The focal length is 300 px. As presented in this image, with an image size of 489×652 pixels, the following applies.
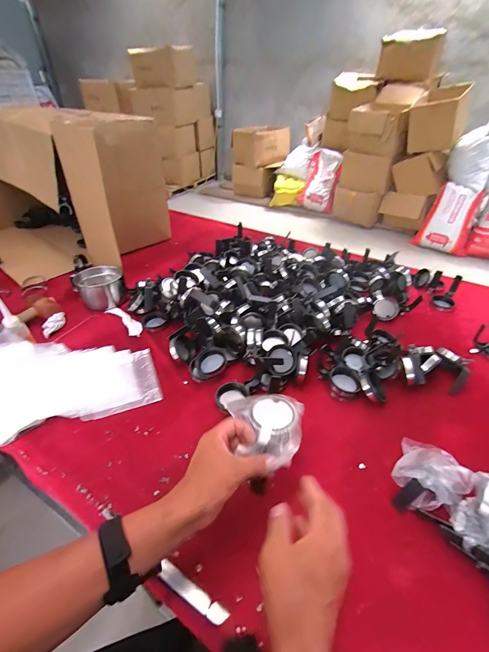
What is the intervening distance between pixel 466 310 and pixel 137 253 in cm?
126.6

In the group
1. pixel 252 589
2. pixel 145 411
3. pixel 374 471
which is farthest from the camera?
pixel 145 411

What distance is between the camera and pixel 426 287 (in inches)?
42.29

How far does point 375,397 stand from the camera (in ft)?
2.17

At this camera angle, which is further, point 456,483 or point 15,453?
point 15,453

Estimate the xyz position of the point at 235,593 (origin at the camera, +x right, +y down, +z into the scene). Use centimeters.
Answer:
(-1.2, 35.3, 39.9)

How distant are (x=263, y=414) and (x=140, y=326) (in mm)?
542

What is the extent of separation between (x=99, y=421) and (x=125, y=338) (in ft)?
0.86

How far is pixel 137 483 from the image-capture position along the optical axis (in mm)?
510

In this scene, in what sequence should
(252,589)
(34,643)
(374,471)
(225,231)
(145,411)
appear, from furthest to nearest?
1. (225,231)
2. (145,411)
3. (374,471)
4. (252,589)
5. (34,643)

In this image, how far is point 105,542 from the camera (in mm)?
328

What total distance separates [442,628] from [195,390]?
530 millimetres

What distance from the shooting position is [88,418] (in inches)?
24.08

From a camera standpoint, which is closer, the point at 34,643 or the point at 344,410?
the point at 34,643

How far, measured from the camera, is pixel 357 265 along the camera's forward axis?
3.759ft

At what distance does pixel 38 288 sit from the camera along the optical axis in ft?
3.31

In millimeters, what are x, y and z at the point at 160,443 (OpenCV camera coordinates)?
(-159, 223, 571)

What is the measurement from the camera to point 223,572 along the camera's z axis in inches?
16.36

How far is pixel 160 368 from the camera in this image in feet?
2.35

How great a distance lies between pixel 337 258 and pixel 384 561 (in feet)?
3.08

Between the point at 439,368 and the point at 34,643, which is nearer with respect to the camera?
the point at 34,643

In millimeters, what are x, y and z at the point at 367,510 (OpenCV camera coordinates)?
(204, 307, 496)

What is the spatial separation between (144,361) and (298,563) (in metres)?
0.56
